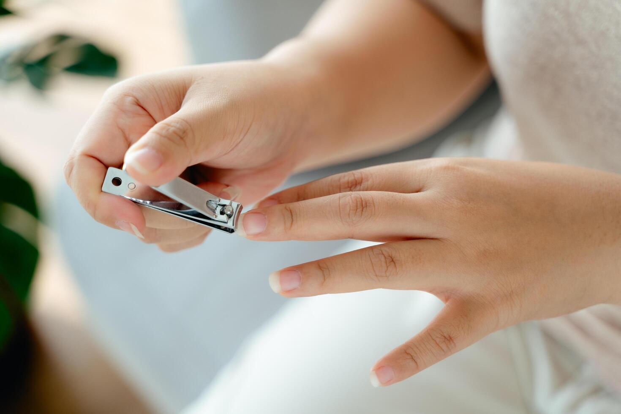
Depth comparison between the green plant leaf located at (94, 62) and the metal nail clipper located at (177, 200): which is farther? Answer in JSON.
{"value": "green plant leaf"}

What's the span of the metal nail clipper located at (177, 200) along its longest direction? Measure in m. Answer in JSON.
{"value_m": 0.058}

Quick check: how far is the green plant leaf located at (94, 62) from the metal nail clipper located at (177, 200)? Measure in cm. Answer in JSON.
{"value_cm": 25.3}

